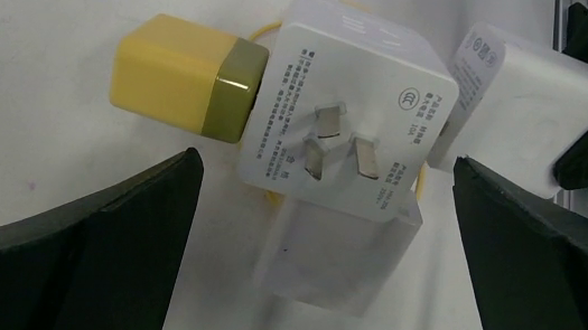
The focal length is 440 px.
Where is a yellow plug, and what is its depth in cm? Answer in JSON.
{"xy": [186, 75], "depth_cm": 13.3}
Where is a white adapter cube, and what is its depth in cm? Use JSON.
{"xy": [326, 257], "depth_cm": 16.4}
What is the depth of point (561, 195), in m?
0.343
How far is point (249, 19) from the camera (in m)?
0.250
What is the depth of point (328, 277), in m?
0.166
